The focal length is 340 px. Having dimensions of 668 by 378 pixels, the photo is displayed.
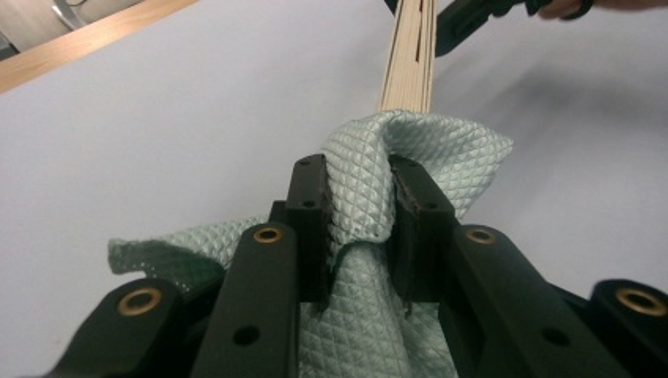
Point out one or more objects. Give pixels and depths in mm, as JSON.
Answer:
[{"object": "pale green quilted cloth", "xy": [410, 148], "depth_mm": 108}]

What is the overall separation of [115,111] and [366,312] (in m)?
0.30

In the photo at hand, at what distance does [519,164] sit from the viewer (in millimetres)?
253

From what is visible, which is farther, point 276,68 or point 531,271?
point 276,68

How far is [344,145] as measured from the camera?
0.10 m

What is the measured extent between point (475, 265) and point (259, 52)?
32.8 cm

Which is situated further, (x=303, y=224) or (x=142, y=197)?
(x=142, y=197)

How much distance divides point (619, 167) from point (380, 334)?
0.27 meters

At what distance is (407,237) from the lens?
0.08 metres

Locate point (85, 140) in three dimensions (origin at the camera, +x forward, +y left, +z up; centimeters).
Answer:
(27.2, 19.8, 3.8)

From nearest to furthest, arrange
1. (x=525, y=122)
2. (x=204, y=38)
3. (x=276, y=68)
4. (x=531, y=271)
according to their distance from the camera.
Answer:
(x=531, y=271) → (x=525, y=122) → (x=276, y=68) → (x=204, y=38)

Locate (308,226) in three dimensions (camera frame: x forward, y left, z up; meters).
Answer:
(0.079, 0.006, -0.009)

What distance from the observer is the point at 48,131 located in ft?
0.91

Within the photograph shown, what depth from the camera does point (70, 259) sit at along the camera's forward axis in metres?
0.21

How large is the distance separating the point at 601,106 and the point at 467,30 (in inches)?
6.58

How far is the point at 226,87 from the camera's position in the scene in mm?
308

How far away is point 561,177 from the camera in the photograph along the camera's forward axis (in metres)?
0.25

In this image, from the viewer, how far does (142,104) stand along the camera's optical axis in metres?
0.30
